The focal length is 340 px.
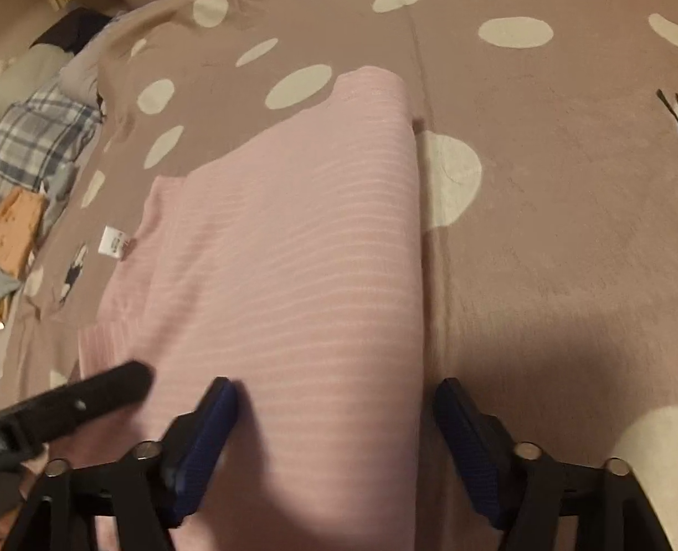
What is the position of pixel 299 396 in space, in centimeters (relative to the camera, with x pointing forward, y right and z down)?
(9.7, -1.2, 3.6)

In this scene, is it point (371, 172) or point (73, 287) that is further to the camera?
point (73, 287)

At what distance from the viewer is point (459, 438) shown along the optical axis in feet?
0.283

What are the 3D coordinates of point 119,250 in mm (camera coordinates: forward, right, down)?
(184, -138, -17)

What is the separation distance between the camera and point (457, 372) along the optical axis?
113 mm

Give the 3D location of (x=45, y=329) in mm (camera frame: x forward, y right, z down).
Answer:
(296, -354, 59)

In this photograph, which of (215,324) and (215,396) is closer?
(215,396)

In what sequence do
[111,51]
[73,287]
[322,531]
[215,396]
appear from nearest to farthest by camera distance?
[322,531]
[215,396]
[73,287]
[111,51]

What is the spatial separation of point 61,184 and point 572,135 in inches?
32.31

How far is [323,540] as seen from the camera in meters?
0.073

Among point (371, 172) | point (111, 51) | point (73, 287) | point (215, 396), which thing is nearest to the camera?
point (215, 396)

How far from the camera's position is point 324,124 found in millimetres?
161

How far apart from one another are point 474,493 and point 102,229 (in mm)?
422

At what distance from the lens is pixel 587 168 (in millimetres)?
124

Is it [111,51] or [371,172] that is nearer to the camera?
[371,172]

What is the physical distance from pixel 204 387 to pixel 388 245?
0.287 ft

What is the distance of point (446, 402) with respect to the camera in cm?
9.8

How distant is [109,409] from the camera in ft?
0.382

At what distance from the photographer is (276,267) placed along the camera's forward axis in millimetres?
130

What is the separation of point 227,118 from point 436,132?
0.742ft

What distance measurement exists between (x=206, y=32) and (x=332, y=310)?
58.0 centimetres

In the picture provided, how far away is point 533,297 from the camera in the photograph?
0.369ft

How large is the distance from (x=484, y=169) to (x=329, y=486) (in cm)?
14.5
